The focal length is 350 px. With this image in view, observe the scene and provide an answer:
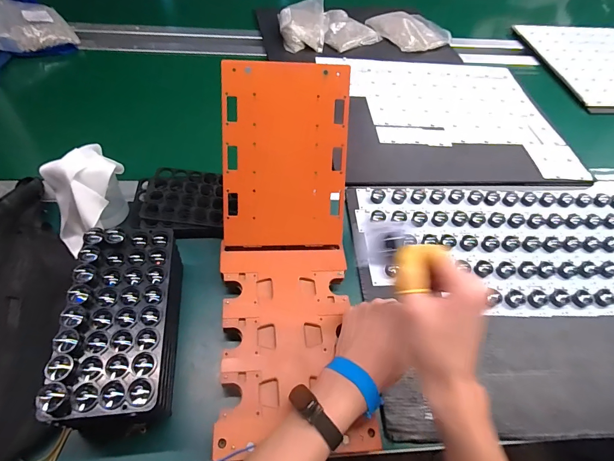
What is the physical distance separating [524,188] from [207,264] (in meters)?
0.552

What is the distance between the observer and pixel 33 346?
395 mm

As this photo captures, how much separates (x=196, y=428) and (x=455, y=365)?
0.279 m

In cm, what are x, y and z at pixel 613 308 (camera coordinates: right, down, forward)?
(42.2, 10.5, 53.0)

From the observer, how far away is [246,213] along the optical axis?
450 millimetres

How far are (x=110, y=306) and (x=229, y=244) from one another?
6.20 inches

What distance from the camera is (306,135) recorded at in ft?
1.444

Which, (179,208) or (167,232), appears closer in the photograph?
(167,232)

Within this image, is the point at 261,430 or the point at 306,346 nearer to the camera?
the point at 261,430

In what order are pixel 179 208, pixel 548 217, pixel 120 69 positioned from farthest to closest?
1. pixel 120 69
2. pixel 548 217
3. pixel 179 208

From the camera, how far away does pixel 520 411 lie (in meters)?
0.447

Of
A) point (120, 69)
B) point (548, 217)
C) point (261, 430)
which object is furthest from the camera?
point (120, 69)

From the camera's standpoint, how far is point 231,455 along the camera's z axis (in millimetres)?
347

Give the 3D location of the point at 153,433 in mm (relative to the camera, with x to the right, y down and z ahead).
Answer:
(-166, 217, 375)

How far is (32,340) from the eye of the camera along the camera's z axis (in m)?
0.395

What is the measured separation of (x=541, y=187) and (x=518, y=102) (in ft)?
0.805

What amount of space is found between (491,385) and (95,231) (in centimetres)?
50.6

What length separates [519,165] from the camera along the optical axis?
0.672m

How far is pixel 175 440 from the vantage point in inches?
14.86

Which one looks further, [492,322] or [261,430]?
[492,322]

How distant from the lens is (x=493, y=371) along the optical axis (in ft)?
1.532

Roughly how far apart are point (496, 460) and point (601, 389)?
26.1 cm

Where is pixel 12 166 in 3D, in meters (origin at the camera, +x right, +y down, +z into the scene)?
(-0.645, -0.141, 0.703)
